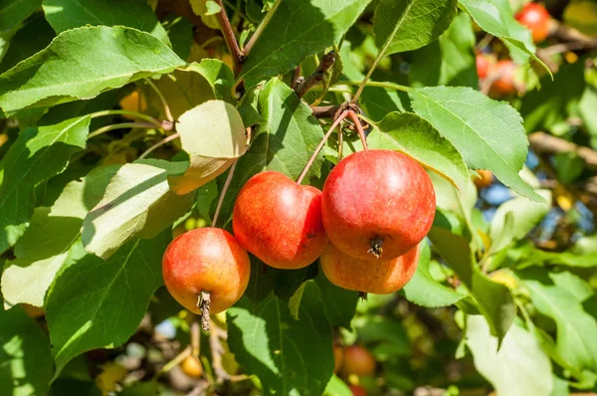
(1) gripper aperture needed for the green leaf seen at column 102, row 297? A rough figure will do.
Solution: 37 mm
(2) Longest dimension, the cluster of apples seen at column 311, row 229 vs the apple stem seen at column 321, row 145: which is greater?
Solution: the cluster of apples
(3) Which lies at the greater depth: the cluster of apples seen at column 311, row 229 or the green stem seen at column 127, row 113?
Solution: the green stem
(4) I want to know how far the apple stem seen at column 321, row 145 is from the camera. A rough figure will do.
Solution: 379 mm
